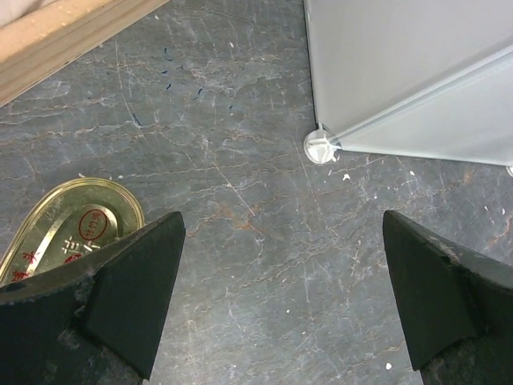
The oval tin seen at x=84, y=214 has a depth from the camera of 8 in.
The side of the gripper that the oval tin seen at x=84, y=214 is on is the left.
